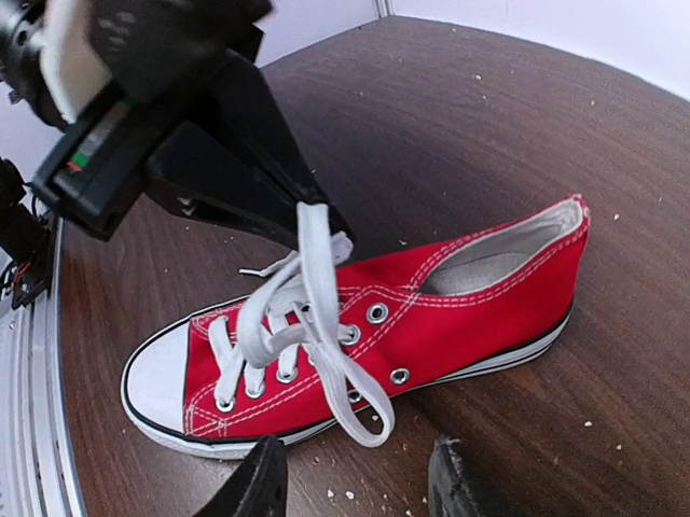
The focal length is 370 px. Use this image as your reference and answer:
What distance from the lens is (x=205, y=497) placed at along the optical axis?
157 millimetres

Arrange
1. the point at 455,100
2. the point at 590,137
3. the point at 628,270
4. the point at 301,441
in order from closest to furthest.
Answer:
the point at 301,441 → the point at 628,270 → the point at 590,137 → the point at 455,100

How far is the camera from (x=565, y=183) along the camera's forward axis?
24.4 centimetres

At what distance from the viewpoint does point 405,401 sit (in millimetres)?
174

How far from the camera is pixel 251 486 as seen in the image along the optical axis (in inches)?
2.60

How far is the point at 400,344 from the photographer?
14.2 centimetres

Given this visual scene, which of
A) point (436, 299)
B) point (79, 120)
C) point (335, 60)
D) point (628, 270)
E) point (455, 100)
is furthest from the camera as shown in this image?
point (335, 60)

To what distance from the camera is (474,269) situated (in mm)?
167

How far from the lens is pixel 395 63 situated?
0.452m

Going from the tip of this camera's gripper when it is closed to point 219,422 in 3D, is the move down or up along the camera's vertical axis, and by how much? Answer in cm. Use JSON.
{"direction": "down", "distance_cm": 2.0}

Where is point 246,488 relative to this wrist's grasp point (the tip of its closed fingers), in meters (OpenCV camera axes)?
(-0.024, -0.005, -0.027)

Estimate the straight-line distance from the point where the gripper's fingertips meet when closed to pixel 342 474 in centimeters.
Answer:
8.3

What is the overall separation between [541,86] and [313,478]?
42.5cm

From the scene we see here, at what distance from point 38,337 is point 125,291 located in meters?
0.127

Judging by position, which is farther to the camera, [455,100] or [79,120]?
[455,100]

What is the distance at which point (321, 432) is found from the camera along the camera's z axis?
17.3cm

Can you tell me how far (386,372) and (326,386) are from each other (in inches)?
1.31

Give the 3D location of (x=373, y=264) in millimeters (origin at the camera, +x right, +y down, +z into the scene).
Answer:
(11, 4, 175)

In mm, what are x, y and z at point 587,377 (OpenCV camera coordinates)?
(123, 63, 156)

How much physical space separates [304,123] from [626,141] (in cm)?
33.3

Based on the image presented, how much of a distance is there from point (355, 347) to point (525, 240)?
9.0cm

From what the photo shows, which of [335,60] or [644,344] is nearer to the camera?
[644,344]

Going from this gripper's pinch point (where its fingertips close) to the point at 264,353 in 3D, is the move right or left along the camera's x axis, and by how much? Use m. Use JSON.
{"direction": "left", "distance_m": 0.027}

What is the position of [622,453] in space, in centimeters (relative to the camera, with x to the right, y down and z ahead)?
(13.2, 9.6, 12.5)

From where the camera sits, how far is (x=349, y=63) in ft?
1.591

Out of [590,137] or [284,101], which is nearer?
[590,137]

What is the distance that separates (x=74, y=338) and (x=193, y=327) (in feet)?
0.589
